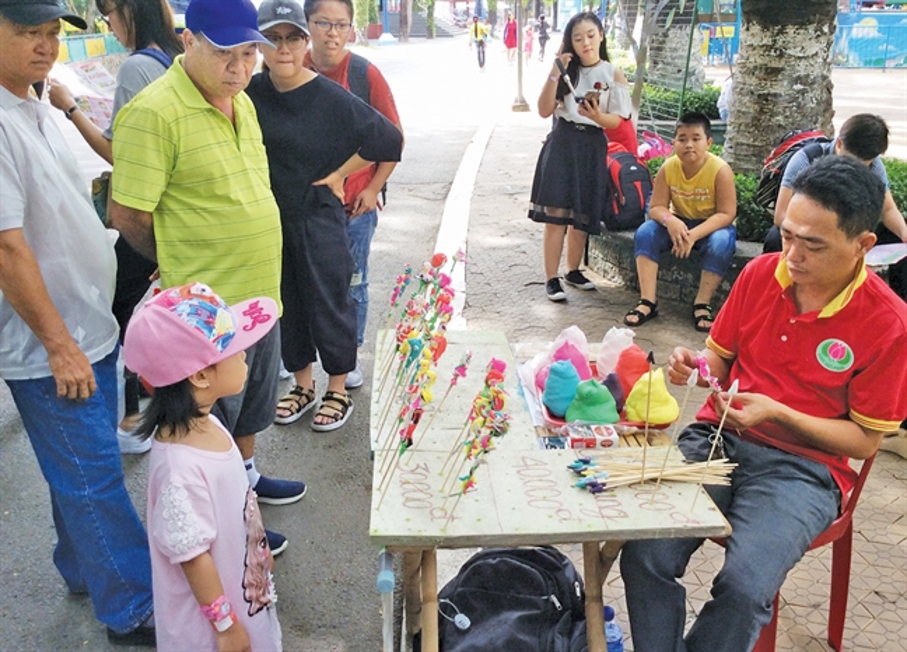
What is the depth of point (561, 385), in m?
2.420
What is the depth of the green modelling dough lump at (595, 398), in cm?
237.5
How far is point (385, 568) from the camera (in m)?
1.880
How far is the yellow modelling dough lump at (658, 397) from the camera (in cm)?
239.1
